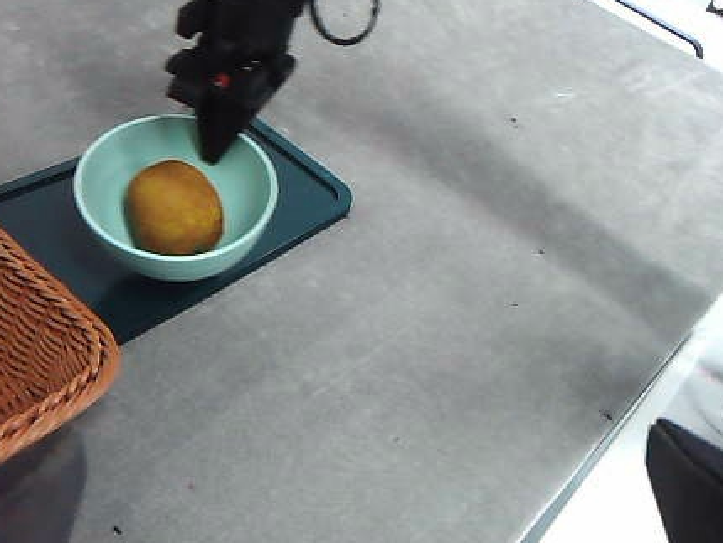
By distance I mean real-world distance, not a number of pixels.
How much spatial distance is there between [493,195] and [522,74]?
9.47 inches

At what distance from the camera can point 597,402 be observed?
1.743 ft

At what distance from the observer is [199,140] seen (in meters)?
0.539

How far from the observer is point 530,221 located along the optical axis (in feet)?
2.176

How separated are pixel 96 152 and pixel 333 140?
23.6 centimetres

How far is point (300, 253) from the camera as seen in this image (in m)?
0.574

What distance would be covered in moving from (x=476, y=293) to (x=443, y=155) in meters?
0.176

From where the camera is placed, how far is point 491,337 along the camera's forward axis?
0.554m

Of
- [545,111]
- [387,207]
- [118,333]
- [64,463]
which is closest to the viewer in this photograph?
[64,463]

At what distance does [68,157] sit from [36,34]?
181 mm

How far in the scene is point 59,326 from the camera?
0.411m

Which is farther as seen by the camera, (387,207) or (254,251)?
(387,207)

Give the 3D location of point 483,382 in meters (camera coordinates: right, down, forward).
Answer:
(0.083, 0.076, 0.521)

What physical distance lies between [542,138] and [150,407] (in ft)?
1.595

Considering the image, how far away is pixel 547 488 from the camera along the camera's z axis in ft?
1.549

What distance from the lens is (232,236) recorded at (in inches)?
20.93

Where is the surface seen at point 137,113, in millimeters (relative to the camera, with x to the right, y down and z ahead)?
(-191, -135, 651)

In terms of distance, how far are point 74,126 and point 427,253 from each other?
0.995 feet

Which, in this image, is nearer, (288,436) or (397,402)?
(288,436)

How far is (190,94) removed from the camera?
1.636ft

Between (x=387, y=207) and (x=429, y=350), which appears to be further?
(x=387, y=207)

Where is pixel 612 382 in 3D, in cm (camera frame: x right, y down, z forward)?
(18.0, 8.0, 54.8)

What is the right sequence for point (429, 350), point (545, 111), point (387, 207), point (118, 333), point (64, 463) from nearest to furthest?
point (64, 463)
point (118, 333)
point (429, 350)
point (387, 207)
point (545, 111)
